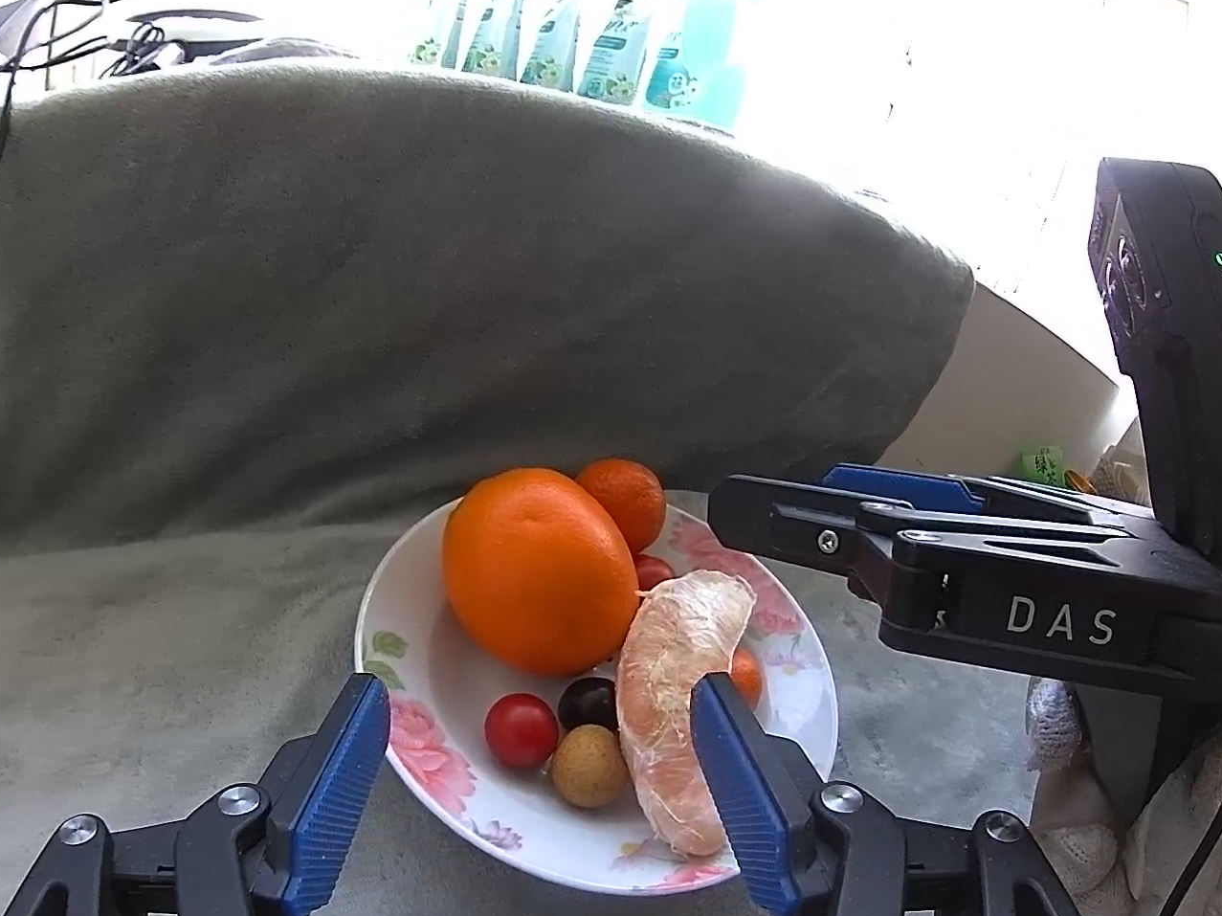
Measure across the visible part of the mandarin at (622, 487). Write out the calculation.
True span: about 3.9 cm
Edge pixels: (601, 459), (659, 535)
Span in pixels = sqrt((659 - 601)^2 + (535 - 459)^2) = 96 px
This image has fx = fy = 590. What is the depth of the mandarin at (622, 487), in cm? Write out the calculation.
Depth = focal length * true span / span in pixels = 590 * 3.9 / 96 = 24.0 cm
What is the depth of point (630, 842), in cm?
16.0
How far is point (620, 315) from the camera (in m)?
0.268
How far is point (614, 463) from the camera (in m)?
0.242
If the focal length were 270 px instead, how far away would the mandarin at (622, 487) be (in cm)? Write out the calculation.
Depth = focal length * true span / span in pixels = 270 * 3.9 / 96 = 11.0 cm
